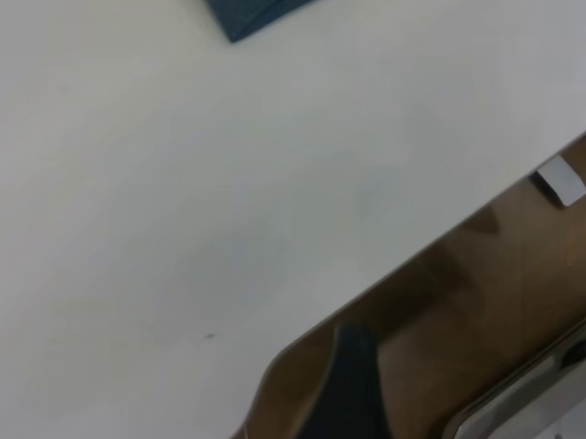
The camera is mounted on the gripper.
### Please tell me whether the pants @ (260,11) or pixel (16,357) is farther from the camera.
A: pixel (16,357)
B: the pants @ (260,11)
B: the pants @ (260,11)

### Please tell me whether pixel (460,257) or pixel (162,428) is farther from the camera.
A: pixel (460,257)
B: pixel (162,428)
A: pixel (460,257)

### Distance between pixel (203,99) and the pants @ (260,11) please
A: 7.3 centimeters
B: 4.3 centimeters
A: 7.3 centimeters

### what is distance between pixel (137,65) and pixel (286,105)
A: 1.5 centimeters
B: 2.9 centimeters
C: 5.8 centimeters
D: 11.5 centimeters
D: 11.5 centimeters

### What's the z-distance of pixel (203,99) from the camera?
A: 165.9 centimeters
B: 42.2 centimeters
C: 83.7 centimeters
B: 42.2 centimeters

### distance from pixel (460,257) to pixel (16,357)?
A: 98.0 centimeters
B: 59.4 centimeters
A: 98.0 centimeters

